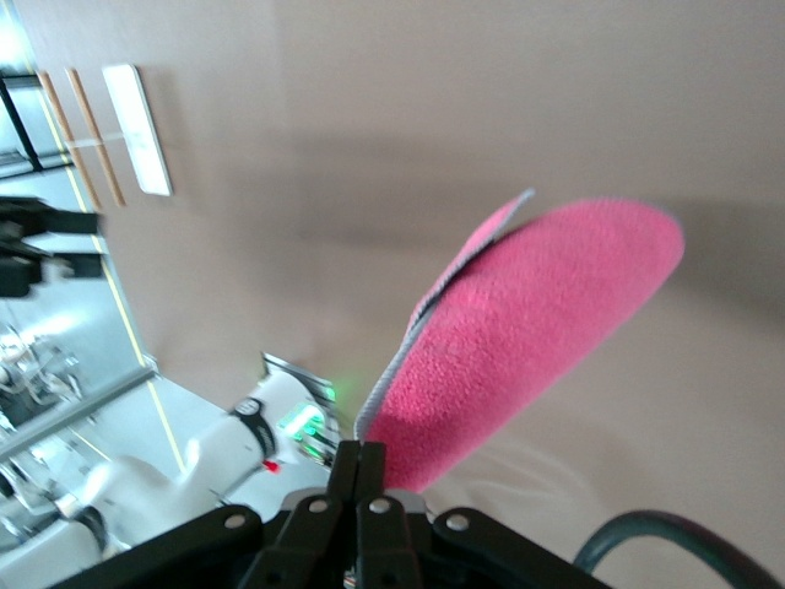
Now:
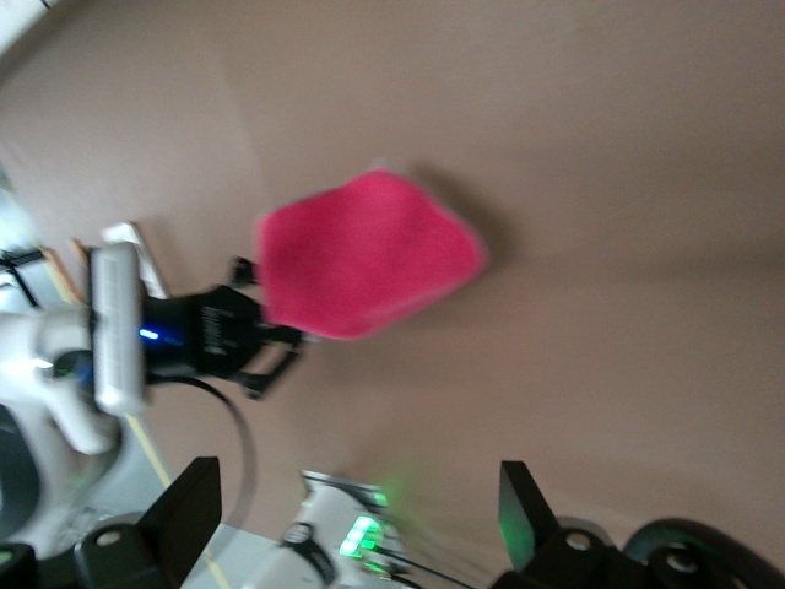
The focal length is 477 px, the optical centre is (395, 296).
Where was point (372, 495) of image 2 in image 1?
[323, 388]
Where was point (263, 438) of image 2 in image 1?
[232, 315]
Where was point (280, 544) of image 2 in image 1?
[229, 412]
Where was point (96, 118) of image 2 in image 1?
out of view
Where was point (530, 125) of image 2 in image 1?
[561, 59]
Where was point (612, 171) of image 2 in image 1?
[628, 127]
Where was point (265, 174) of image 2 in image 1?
[282, 47]
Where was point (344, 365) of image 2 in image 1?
[322, 261]
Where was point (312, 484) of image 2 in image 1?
[270, 367]
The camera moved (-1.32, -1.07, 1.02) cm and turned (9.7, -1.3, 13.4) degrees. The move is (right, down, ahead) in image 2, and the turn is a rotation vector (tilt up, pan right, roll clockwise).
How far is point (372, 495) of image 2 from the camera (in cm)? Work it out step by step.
In image 1: (323, 388)
Lens distortion: small
With the camera's turn undone = (323, 388) rotated by (-9.7, 1.3, -13.4) degrees = (365, 488)
Disparity in x = 365 - 372 = -7 px, too small to triangulate
Estimated depth ~ 90.5 cm
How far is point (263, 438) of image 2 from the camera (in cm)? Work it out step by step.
In image 1: (232, 315)
Lens distortion: small
With the camera's turn undone = (232, 315) rotated by (-9.7, 1.3, -13.4) degrees = (258, 433)
Disparity in x = 258 - 263 = -5 px, too small to triangulate
Estimated depth ~ 102.7 cm
